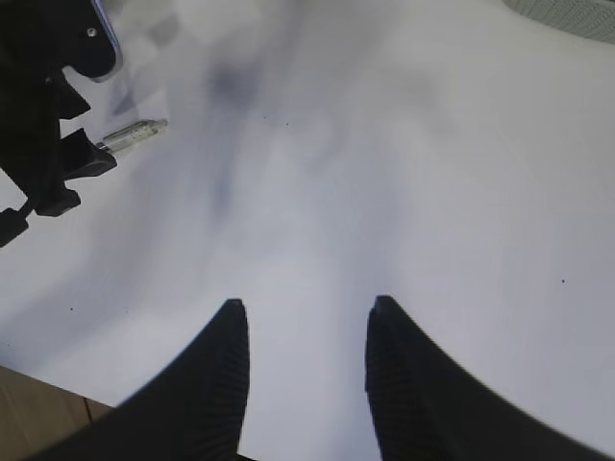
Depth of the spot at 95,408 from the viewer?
Maybe 0.415 meters.
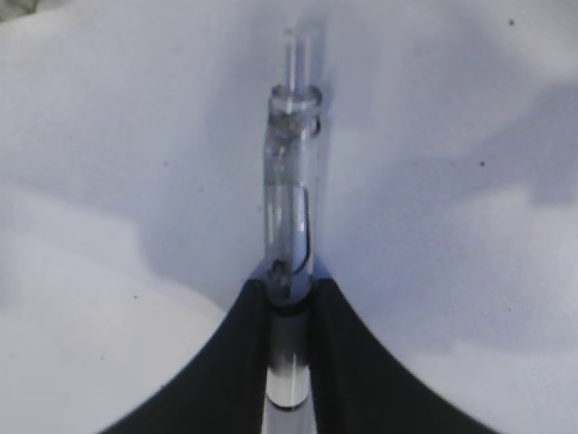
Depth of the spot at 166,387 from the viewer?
Maybe 0.074 meters.
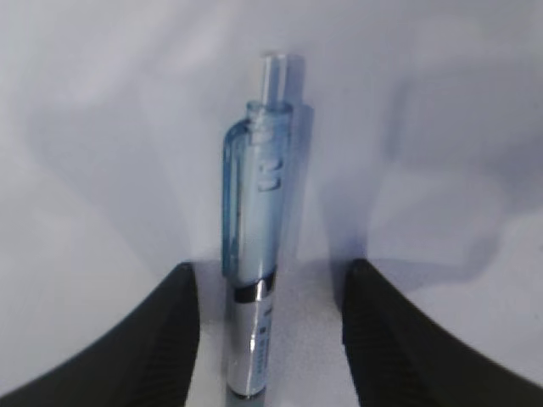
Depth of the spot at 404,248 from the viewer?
Maybe 0.112 meters.
